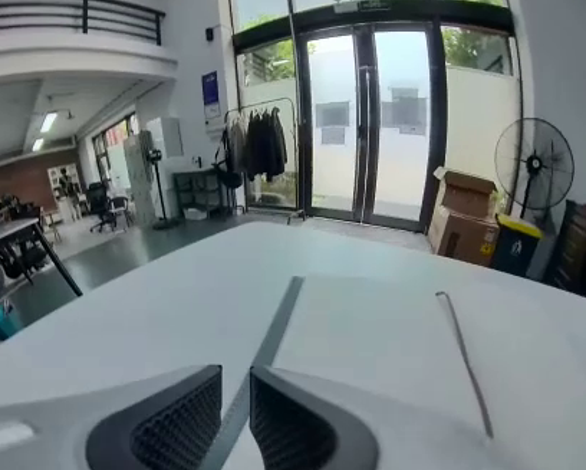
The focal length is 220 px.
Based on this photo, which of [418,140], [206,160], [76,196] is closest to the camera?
[418,140]

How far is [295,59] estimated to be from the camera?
248.1cm

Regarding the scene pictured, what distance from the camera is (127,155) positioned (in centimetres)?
335.5

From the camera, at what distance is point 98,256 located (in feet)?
6.81

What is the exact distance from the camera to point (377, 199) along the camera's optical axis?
108.26 inches

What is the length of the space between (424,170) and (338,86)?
136.9cm

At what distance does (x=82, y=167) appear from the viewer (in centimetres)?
413.4

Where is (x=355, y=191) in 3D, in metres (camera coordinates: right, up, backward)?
(0.790, 0.540, -2.809)

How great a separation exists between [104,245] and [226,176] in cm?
209.2

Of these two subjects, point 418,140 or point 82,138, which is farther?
point 82,138

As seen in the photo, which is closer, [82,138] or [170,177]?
[170,177]

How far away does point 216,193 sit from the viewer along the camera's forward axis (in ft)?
10.53

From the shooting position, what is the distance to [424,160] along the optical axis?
240.1cm

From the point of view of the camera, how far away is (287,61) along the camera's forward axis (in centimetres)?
255.4

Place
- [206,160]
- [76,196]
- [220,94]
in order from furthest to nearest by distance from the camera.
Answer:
[76,196]
[206,160]
[220,94]

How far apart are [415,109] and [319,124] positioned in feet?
3.71

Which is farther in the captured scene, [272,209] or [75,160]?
[75,160]

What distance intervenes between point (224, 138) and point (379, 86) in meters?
2.04

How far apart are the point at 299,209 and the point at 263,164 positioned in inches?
34.89

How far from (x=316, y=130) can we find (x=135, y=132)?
402.8 centimetres

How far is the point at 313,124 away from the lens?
108.29 inches

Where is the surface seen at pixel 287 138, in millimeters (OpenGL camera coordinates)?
(-29, 1266, -2829)

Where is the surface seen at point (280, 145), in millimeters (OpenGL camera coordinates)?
(-111, 1027, -2478)
